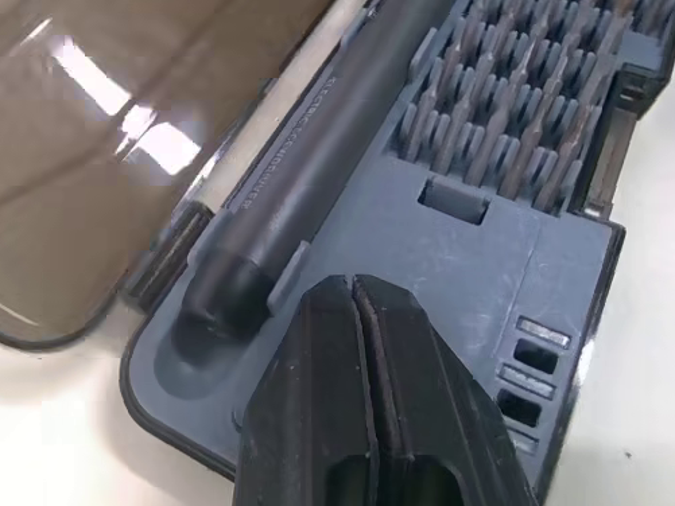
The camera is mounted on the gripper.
Q: What is the distance between the camera and the dark driver at (328,143)?
A: 11.2 centimeters
Q: Is the surface at (30,285) located more distant from the camera compared to the surface at (516,389)?
A: Yes
Q: How far is the surface at (563,316) from me, looking through this camera?
A: 10.3 centimeters
Q: Camera-to-surface at (492,167) range?
A: 11.8 centimeters
